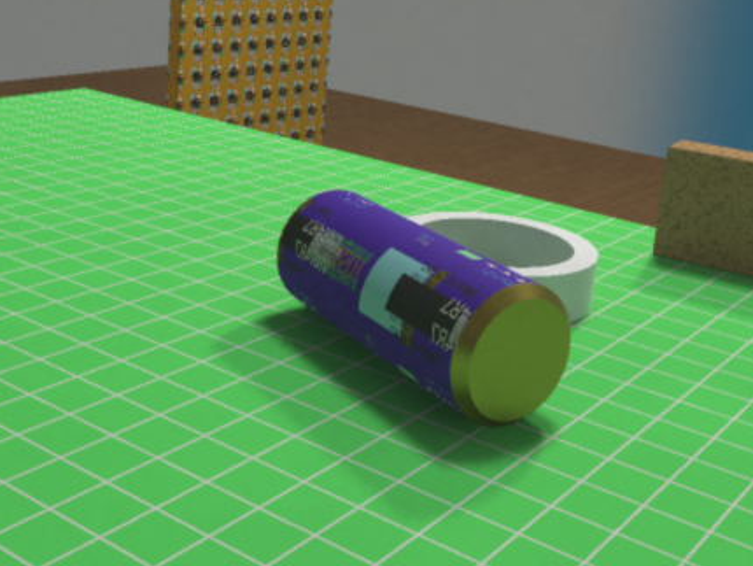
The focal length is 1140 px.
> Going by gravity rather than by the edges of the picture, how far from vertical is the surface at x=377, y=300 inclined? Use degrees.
14
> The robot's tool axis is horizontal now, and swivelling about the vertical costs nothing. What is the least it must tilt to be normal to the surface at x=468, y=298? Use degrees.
52
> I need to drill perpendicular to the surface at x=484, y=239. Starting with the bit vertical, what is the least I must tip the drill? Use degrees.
90
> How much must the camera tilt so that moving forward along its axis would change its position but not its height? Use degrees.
19
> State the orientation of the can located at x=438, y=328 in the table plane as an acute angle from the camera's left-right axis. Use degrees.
57
